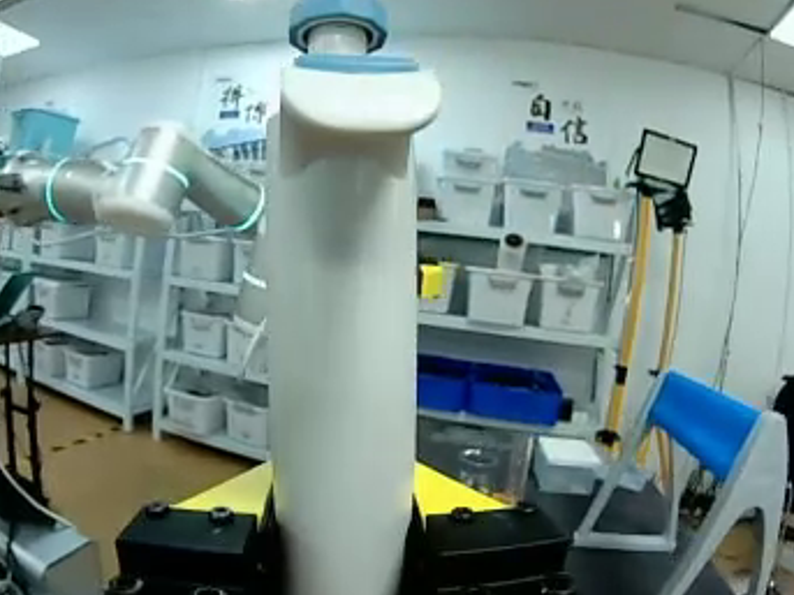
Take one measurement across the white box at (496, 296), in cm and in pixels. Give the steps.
True span ≈ 26.2 cm
Edges: (469, 293), (529, 301)
Apparent span = √((529 - 469)² + (301 - 293)²) = 61 px
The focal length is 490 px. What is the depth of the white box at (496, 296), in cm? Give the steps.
Distance = focal length · true span / apparent span = 490 · 26.2 / 61 = 210.5 cm
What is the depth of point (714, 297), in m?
2.176
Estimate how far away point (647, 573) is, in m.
0.467
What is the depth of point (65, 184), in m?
0.769
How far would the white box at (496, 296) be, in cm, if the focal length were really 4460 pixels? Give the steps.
Distance = focal length · true span / apparent span = 4460 · 26.2 / 61 = 1915.6 cm
